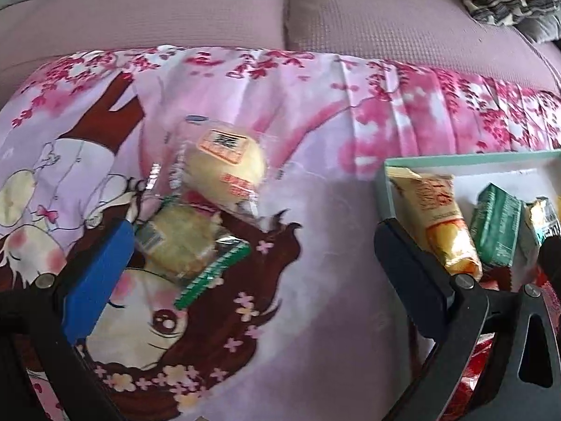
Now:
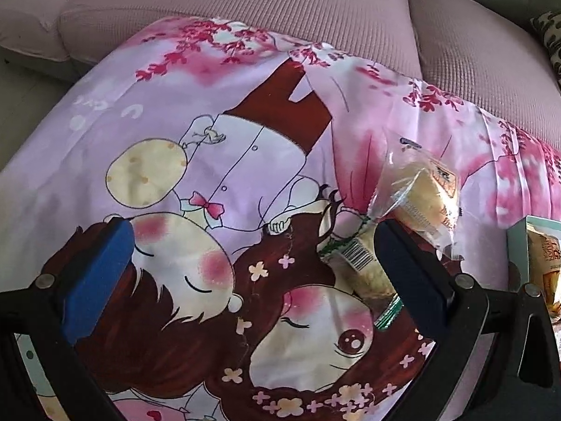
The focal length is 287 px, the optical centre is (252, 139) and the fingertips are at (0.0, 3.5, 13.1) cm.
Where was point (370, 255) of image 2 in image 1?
[159, 235]
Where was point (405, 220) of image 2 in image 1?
[205, 195]
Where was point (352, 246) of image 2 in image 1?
[143, 229]
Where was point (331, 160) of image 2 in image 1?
[137, 154]
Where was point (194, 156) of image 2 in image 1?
[39, 178]
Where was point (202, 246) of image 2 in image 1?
[47, 246]
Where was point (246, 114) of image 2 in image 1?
[76, 133]
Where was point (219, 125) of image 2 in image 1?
[56, 148]
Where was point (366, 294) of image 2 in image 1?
[168, 274]
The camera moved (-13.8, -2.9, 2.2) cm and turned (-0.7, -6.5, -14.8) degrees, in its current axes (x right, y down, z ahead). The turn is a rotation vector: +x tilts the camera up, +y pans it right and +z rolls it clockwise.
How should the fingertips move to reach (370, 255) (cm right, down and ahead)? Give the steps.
Same point in image 1: (159, 235)
Lens distortion: too large to triangulate
Estimated depth ≈ 16.9 cm
Right of the camera ≈ 7.9 cm
Down from the camera ≈ 7.8 cm
From the fingertips = (right, down, depth) - fingertips = (7.9, 7.8, 16.9) - (0.0, 3.5, 13.1) = (7.9, 4.3, 3.8) cm
Between the fingers? no
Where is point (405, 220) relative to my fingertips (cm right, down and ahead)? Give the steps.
Same point in image 1: (205, 195)
Lens distortion: too large to triangulate
Estimated depth ≈ 17.7 cm
Right of the camera ≈ 10.9 cm
Down from the camera ≈ 5.8 cm
From the fingertips = (right, down, depth) - fingertips = (10.9, 5.8, 17.7) - (0.0, 3.5, 13.1) = (10.9, 2.3, 4.6) cm
Between the fingers? no
